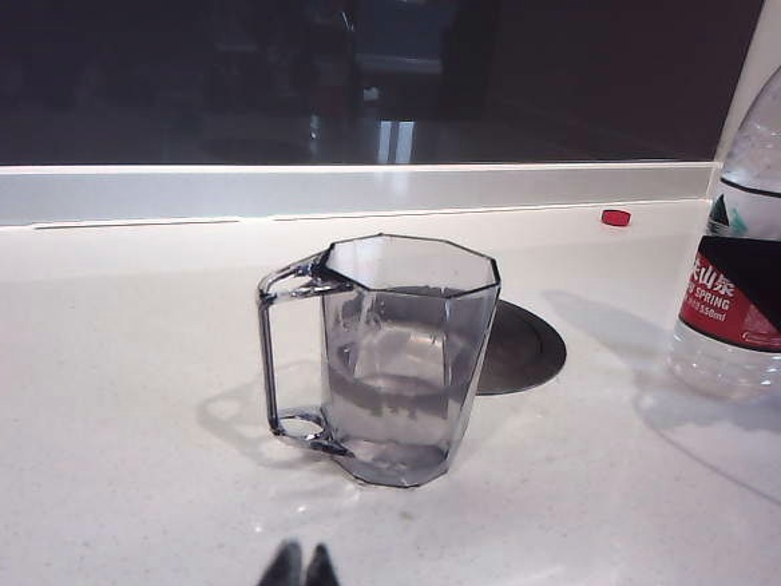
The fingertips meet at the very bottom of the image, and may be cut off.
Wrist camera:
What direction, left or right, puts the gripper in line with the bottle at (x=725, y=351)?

right

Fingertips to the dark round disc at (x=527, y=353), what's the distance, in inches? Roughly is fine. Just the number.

14

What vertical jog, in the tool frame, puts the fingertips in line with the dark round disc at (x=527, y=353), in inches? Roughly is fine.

down: 6

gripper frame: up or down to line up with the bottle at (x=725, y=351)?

down

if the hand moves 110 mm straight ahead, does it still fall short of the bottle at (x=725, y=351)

Yes

